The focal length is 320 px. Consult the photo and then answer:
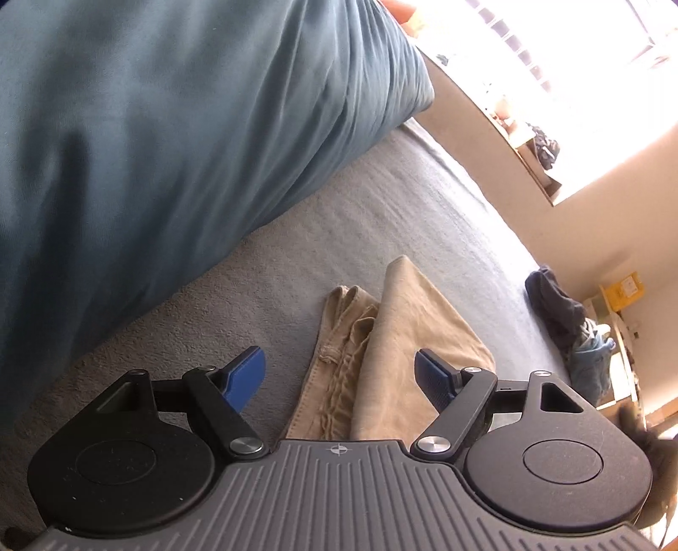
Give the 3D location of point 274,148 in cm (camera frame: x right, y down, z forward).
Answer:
(-3.4, -6.6, 14.9)

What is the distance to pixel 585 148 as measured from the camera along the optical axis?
1392 mm

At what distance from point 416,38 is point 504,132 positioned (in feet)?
2.175

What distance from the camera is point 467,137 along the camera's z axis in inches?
52.98

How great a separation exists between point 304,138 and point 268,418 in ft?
0.580

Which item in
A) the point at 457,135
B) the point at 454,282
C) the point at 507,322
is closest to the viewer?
the point at 454,282

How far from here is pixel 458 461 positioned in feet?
0.198

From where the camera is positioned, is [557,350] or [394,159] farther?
[557,350]

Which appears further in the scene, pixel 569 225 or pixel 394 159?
pixel 569 225

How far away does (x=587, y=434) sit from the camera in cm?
5.4

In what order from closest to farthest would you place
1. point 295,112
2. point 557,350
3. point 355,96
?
point 295,112, point 355,96, point 557,350

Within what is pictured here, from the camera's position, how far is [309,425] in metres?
0.197

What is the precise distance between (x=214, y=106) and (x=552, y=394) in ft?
0.481

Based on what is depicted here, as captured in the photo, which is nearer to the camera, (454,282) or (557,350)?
(454,282)

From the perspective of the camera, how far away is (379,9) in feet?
1.035

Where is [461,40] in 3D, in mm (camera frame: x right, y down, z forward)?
(769, -1526, 1496)

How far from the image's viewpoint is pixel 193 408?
3.01 inches

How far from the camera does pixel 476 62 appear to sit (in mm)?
1570

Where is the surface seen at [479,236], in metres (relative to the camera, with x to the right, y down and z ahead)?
(0.289, -0.089, 0.621)

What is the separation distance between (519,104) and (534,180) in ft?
2.308

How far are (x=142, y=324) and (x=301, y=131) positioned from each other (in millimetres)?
149

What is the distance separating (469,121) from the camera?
1.291 meters

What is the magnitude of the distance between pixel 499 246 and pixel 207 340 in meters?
0.698
